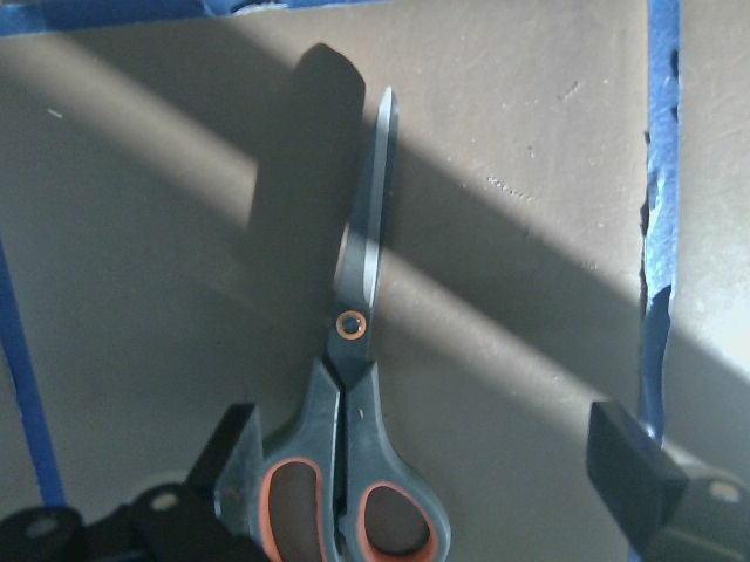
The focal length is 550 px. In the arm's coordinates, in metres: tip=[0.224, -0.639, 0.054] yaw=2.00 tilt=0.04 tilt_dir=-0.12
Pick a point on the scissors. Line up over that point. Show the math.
Scissors: pixel (336, 439)
Spot straight below the gripper: (420, 356)
Offset right in the picture ≈ -0.030 m
Offset up in the picture ≈ -0.026 m
Picture right, in the arm's axes = (cos(yaw), sin(yaw)) = (cos(2.00), sin(2.00)) = (-0.416, 0.909)
Picture up, in the arm's axes = (-sin(yaw), cos(yaw)) = (-0.909, -0.416)
Move = offset right × picture right + offset up × picture up = -0.030 × (-0.416, 0.909) + (-0.026) × (-0.909, -0.416) = (0.036, -0.016) m
Goal = tip + move = (0.224, -0.639) + (0.036, -0.016) = (0.260, -0.655) m
Distance to move = √(0.036² + (-0.016)²) = 0.039 m
Lined up already (within 0.02 m)? 0.039 ≥ 0.02, so no
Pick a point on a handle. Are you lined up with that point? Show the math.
Handle: pixel (376, 471)
Spot straight below the gripper: (420, 356)
Offset right in the picture ≈ -0.015 m
Offset up in the picture ≈ -0.038 m
Picture right, in the arm's axes = (cos(yaw), sin(yaw)) = (cos(2.00), sin(2.00)) = (-0.416, 0.909)
Picture up, in the arm's axes = (-sin(yaw), cos(yaw)) = (-0.909, -0.416)
Move = offset right × picture right + offset up × picture up = -0.015 × (-0.416, 0.909) + (-0.038) × (-0.909, -0.416) = (0.041, 0.002) m
Goal = tip + move = (0.224, -0.639) + (0.041, 0.002) = (0.265, -0.637) m
Distance to move = √(0.041² + 0.002²) = 0.041 m
Lined up (within 0.02 m)? 0.041 ≥ 0.02, so no
